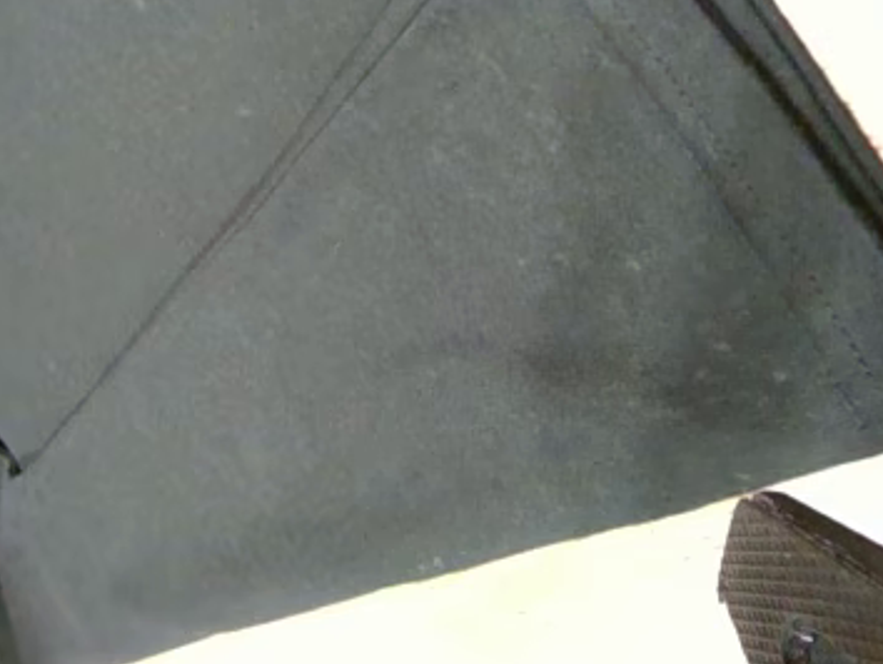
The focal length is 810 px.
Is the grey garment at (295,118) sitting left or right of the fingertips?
left

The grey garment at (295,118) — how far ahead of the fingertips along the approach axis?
14.3 cm

